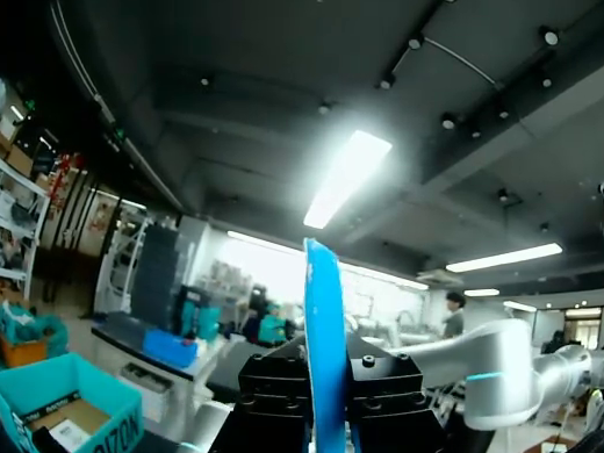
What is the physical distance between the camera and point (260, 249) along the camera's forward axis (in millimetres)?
5439

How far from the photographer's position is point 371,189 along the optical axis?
3.27m

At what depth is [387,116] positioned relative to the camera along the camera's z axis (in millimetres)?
2113

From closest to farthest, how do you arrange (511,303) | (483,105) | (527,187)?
(483,105)
(527,187)
(511,303)

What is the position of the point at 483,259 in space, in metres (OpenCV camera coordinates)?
(2.655, 0.440, 2.874)

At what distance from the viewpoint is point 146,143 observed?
10.218ft

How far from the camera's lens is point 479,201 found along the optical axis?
8.580ft

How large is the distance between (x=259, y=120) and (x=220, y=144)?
93.7 cm

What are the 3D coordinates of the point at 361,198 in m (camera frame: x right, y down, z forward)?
(0.870, -0.425, 3.526)

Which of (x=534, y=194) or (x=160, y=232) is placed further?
(x=534, y=194)

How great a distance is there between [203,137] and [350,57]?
2.47 metres

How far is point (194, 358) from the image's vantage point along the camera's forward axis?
128.4 centimetres

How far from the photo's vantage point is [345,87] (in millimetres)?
1973

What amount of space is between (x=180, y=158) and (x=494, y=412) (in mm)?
4726

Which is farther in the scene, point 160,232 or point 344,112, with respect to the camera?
point 344,112

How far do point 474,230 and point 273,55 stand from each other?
353.8cm

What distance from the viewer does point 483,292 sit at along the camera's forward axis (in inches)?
177.21

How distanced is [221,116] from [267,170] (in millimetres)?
1177

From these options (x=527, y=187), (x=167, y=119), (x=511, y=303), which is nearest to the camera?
(x=527, y=187)

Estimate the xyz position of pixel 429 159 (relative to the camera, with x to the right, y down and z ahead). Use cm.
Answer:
(134.6, -75.1, 233.6)

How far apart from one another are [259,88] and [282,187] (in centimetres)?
191.9

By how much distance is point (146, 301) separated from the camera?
4.683 feet

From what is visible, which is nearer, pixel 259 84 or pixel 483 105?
pixel 483 105
